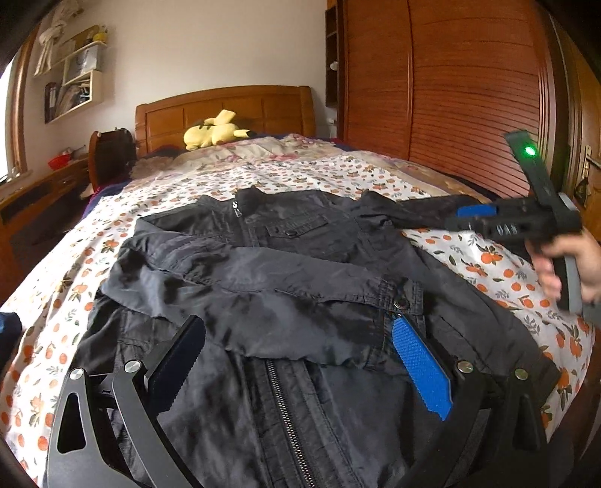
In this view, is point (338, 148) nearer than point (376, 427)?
No

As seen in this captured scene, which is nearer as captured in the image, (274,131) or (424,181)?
(424,181)

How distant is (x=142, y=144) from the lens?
1.399 m

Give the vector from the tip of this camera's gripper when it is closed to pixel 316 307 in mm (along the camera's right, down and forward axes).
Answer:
(17, 23, 103)

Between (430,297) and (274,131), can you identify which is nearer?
(430,297)

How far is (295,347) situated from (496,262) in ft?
1.288

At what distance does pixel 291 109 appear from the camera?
5.596ft

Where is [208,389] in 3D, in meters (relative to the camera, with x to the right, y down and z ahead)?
(-0.081, 0.122, 0.165)

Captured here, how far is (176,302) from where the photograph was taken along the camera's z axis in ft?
0.814

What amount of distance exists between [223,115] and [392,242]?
1657 mm

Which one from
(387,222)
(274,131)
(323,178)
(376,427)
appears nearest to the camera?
(376,427)

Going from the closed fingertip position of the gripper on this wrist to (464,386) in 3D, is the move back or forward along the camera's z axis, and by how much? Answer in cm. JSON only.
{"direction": "back", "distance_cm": 7.8}

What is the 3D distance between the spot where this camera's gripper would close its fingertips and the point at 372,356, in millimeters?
93

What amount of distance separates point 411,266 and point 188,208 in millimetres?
493

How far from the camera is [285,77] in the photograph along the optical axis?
5.290 feet

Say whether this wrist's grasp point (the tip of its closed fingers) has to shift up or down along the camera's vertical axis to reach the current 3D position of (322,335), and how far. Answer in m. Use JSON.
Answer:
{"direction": "down", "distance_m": 0.040}

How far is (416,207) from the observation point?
479 mm

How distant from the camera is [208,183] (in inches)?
31.91

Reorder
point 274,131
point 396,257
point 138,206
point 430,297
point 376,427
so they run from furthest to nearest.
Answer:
point 274,131 → point 138,206 → point 396,257 → point 430,297 → point 376,427

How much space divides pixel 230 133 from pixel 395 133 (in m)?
1.106

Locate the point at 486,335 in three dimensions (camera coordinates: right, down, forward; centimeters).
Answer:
(20.3, 9.1, 17.7)

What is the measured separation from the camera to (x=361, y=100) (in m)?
1.287

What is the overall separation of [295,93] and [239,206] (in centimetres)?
171.2

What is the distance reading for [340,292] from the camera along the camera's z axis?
9.66 inches

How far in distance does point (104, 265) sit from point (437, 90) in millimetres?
1328

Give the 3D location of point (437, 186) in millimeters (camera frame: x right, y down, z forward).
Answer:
(449, -212, 638)

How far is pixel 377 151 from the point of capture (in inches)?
50.58
